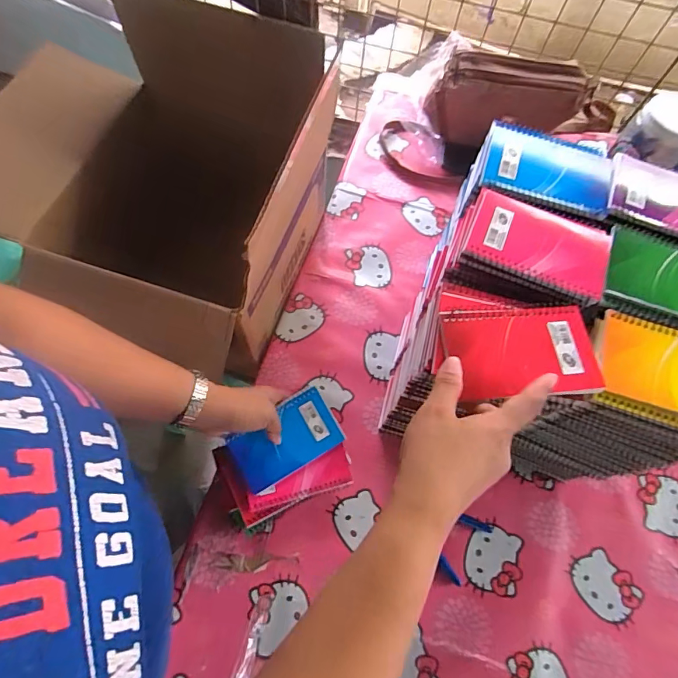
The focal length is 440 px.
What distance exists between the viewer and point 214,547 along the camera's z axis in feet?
1.83

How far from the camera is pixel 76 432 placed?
24.1cm

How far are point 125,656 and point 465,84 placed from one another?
2.733 feet

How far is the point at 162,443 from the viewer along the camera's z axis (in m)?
1.27

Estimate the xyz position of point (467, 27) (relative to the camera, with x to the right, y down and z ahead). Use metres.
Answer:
(0.239, -0.583, 0.825)

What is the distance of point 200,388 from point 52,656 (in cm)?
30.0

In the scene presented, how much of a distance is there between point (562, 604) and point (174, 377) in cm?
54.5

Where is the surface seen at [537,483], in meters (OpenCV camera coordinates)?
(0.274, 0.199, 0.609)

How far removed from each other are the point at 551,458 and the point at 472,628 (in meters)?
0.23

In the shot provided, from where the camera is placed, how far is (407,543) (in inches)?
10.70

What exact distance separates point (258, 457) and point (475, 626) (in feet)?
1.10

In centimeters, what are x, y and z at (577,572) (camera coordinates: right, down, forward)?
(30.9, 30.2, 57.0)

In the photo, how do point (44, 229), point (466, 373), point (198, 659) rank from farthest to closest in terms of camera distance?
point (44, 229)
point (198, 659)
point (466, 373)

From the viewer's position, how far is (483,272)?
439 millimetres

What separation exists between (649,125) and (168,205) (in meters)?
0.77

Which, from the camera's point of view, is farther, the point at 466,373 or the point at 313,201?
the point at 313,201

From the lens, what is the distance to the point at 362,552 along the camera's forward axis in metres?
0.28

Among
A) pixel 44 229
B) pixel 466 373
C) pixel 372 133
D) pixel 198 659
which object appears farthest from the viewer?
pixel 372 133

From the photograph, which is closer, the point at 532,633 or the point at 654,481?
the point at 532,633

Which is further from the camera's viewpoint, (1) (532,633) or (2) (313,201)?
(2) (313,201)

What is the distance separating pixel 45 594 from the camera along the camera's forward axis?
7.61 inches

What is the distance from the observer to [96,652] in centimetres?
19.8

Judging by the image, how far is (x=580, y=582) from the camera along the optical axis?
1.857ft
